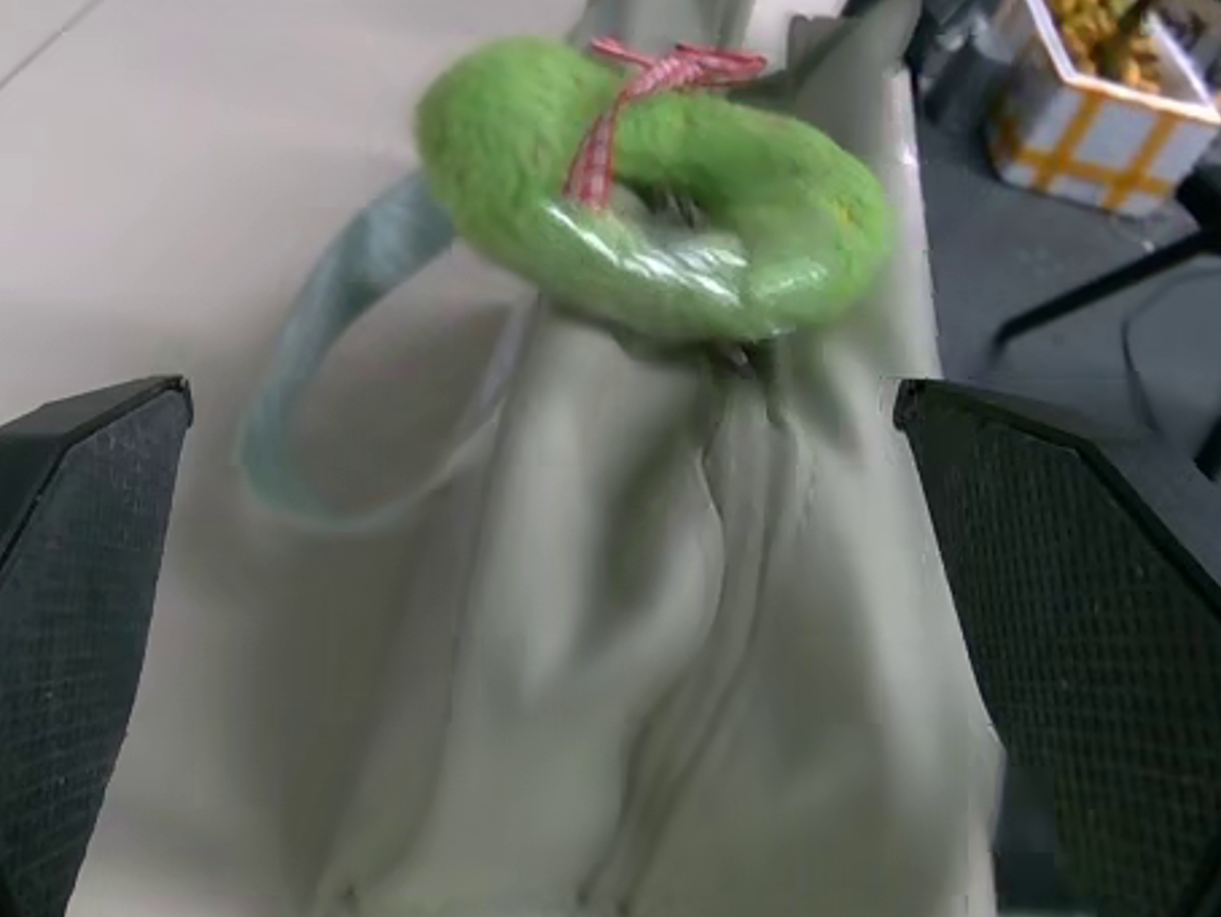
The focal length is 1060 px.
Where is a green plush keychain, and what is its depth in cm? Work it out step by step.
Position in the image: (783, 243)
Edges: (430, 178), (891, 210)
Span in the image = √((891 - 430)² + (210 - 178)²) = 462 px
Real span ≈ 7.3 cm
Depth = focal length × real span / span in the image = 1060 × 7.3 / 462 = 16.7 cm
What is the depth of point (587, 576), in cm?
15.1
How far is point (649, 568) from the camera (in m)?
0.148
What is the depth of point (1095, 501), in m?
0.073
